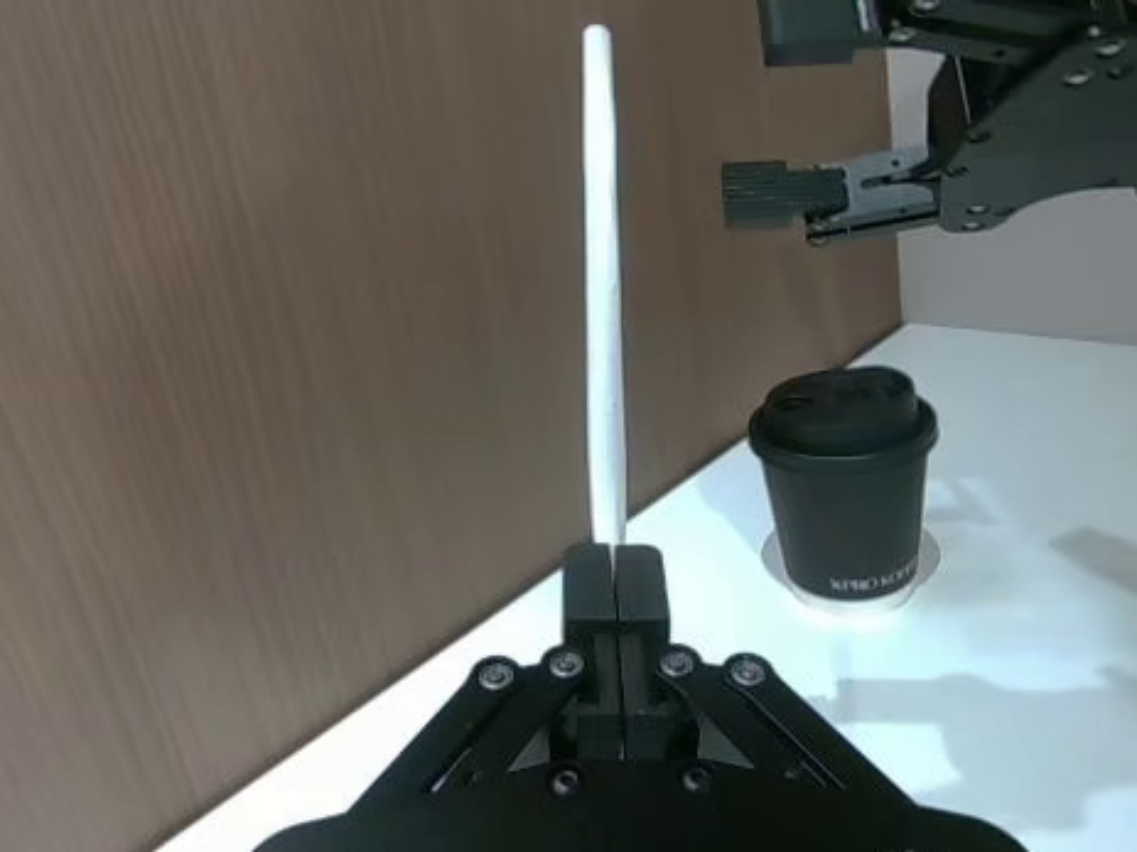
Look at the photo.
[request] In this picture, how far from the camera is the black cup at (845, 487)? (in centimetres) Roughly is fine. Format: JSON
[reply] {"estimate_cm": 43}
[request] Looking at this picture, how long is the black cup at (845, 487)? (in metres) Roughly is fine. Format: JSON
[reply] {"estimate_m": 0.11}
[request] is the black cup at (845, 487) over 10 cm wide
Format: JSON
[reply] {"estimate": false}
